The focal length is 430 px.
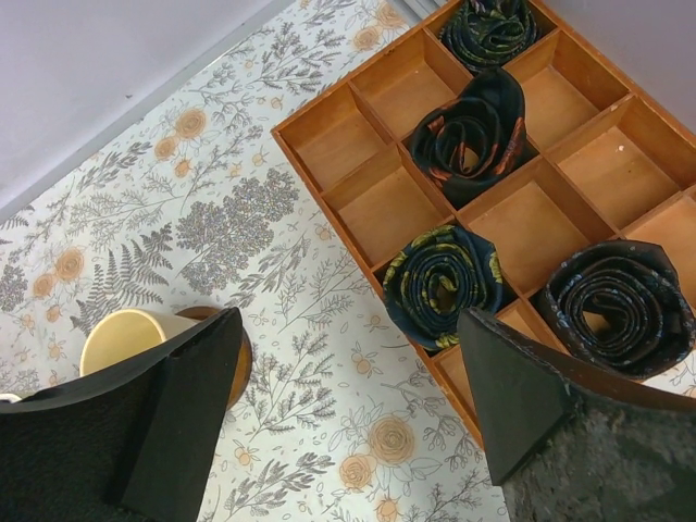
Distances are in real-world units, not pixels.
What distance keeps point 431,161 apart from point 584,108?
6.30 inches

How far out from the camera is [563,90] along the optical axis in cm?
38.7

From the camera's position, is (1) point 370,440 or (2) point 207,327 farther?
(1) point 370,440

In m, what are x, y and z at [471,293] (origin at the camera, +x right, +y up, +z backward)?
(0.093, -0.021, -0.331)

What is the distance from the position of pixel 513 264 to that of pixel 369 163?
0.499 feet

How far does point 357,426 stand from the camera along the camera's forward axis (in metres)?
0.369

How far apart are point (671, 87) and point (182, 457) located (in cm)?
38.4

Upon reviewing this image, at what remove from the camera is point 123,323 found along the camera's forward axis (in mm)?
345

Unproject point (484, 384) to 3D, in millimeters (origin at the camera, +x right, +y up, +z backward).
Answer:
(39, -35, -124)

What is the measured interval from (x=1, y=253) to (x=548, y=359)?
2.096ft

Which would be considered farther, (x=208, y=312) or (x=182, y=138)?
(x=182, y=138)

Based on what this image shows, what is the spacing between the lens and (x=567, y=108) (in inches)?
15.07

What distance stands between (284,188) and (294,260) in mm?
79

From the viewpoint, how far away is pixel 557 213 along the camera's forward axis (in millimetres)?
365

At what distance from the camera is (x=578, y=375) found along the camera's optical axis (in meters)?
0.086

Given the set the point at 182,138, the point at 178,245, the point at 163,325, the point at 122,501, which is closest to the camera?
the point at 122,501

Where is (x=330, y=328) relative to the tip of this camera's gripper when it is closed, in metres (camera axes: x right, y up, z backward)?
(-0.020, -0.040, -0.246)

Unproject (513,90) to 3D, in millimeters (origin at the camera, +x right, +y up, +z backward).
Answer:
(126, 136, -328)

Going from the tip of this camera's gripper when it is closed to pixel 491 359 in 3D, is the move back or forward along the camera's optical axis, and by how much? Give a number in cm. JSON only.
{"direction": "back", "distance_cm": 3.2}

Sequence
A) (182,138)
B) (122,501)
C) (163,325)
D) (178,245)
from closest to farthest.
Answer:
(122,501), (163,325), (178,245), (182,138)

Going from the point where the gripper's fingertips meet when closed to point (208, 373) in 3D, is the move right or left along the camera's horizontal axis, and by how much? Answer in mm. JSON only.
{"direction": "left", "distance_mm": 38}

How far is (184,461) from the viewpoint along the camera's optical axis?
0.100 metres

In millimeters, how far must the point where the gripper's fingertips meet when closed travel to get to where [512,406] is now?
64

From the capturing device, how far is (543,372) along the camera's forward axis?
3.44 inches

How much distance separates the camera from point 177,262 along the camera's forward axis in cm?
45.3

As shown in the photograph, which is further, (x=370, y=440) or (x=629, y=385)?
(x=370, y=440)

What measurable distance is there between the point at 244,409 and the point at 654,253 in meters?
0.352
